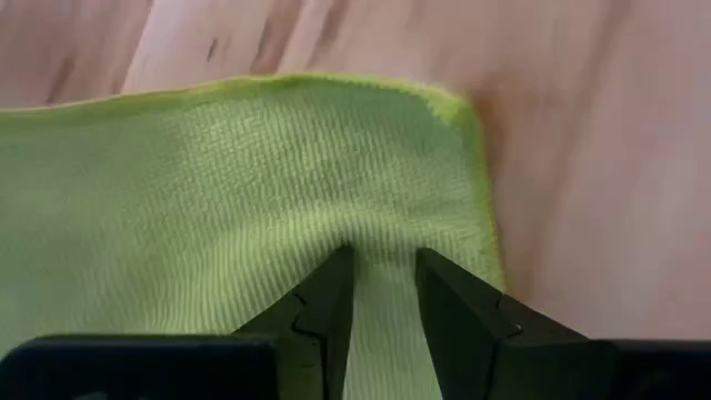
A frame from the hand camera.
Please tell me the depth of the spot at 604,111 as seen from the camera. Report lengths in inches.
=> about 4.3 in
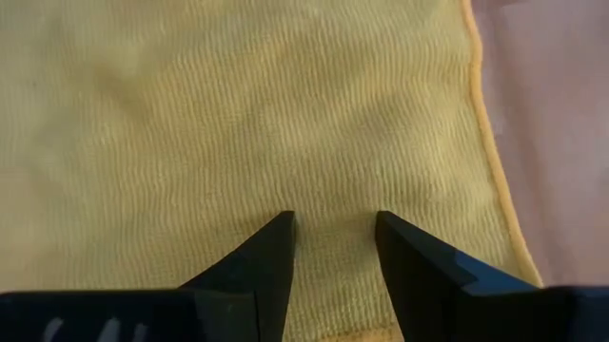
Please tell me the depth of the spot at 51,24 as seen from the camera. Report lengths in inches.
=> about 4.2 in
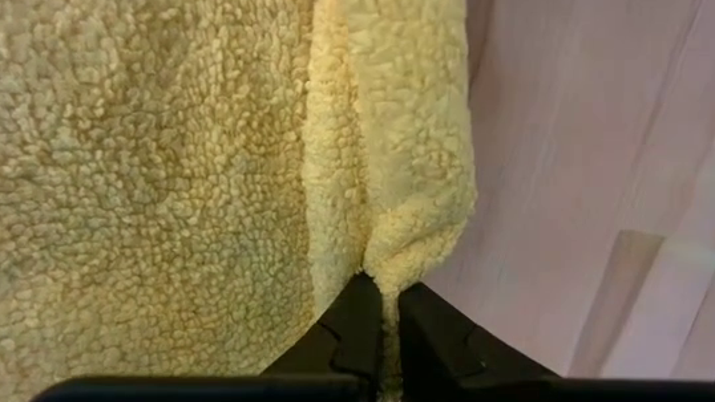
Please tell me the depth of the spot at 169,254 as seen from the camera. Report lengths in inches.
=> about 3.7 in
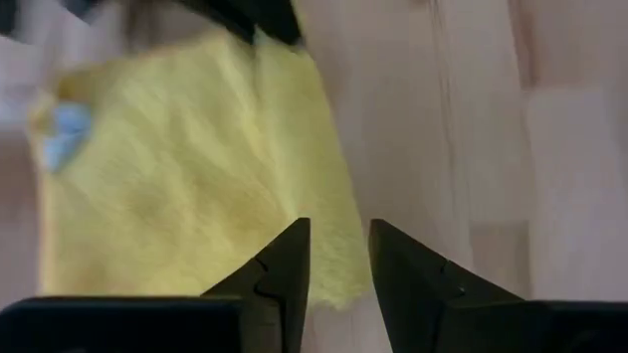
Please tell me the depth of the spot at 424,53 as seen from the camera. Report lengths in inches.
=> about 7.0 in
